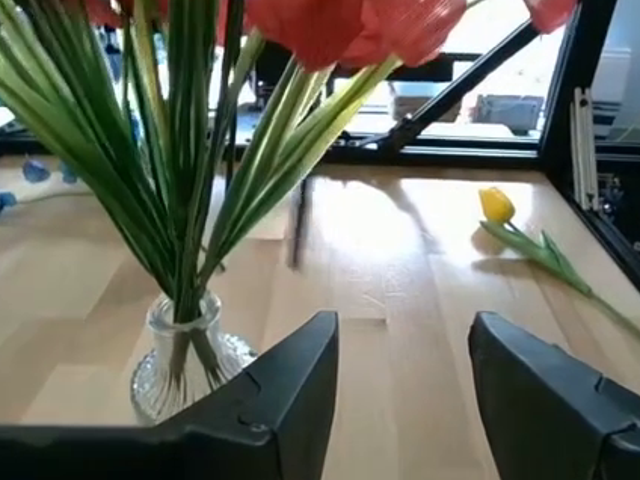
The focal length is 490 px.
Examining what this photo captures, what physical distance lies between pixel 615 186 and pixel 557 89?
0.558 feet

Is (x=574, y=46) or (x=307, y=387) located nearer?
(x=307, y=387)

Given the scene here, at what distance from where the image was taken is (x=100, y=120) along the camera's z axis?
6.06 inches

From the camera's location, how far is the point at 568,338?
1.212 feet

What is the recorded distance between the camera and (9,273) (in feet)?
1.44

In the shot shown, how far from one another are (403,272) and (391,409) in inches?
6.21

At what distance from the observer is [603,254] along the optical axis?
475 millimetres

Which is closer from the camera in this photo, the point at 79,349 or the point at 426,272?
the point at 79,349

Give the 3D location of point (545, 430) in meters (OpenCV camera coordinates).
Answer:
(0.031, 0.026, 0.065)

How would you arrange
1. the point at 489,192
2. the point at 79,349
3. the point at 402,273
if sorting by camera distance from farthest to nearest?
the point at 489,192
the point at 402,273
the point at 79,349

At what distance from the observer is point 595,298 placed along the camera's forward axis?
1.350 ft

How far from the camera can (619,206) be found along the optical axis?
657 mm

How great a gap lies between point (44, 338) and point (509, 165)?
22.16 inches

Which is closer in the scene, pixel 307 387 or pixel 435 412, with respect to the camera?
pixel 307 387

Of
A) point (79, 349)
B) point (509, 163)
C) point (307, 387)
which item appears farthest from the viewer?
point (509, 163)

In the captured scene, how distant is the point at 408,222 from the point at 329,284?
14.0 centimetres

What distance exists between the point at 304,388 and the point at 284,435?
0.01 metres

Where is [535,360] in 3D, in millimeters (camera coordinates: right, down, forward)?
(35, 20, 77)

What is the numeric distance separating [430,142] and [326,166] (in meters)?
0.15

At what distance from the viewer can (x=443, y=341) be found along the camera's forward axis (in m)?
0.37

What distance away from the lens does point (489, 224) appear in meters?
0.50

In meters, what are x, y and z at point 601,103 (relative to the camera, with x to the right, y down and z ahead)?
(1.748, -0.848, 2.921)

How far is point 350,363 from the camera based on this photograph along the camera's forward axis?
350mm
